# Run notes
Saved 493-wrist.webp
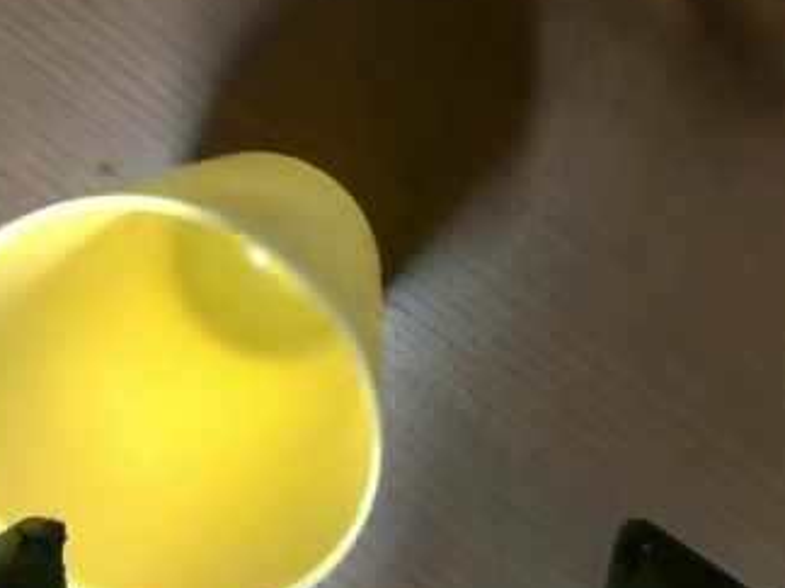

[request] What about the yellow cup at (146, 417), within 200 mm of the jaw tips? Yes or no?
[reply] yes
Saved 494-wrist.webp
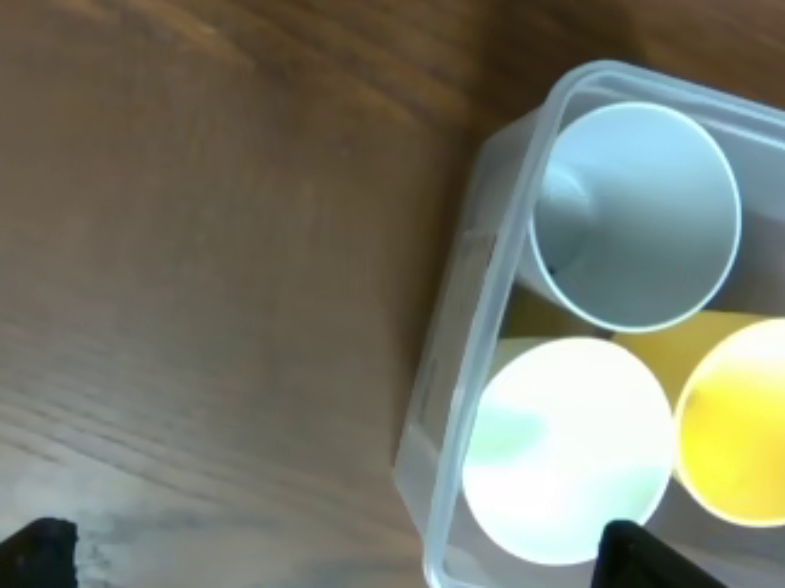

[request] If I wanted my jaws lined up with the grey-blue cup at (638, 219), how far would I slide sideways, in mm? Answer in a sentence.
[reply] The off-center distance of the grey-blue cup at (638, 219) from the gripper centerline is 126 mm to the right.
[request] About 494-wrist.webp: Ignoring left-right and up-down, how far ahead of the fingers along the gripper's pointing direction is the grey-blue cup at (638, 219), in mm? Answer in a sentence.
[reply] The along-axis distance from the fingertips to the grey-blue cup at (638, 219) works out to 229 mm.
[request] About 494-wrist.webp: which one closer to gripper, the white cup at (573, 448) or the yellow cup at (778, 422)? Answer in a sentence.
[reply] Of the white cup at (573, 448) and the yellow cup at (778, 422), the one the claw is nearest to is the white cup.
